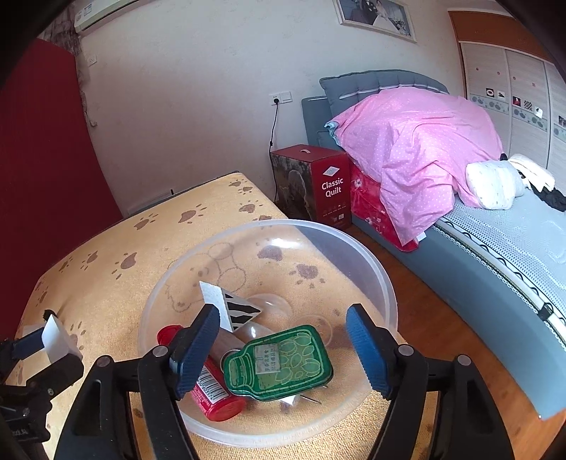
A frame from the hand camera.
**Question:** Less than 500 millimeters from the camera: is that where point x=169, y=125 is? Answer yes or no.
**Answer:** no

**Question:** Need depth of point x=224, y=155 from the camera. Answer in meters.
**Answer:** Somewhere near 1.42 meters.

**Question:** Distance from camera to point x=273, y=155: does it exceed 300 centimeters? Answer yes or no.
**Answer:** no

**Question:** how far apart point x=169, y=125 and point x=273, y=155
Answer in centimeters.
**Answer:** I get 78 centimeters.

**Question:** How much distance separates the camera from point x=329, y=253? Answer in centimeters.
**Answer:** Depth: 23 centimeters.

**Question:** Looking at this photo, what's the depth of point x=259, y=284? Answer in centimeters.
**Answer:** Roughly 23 centimeters from the viewpoint.

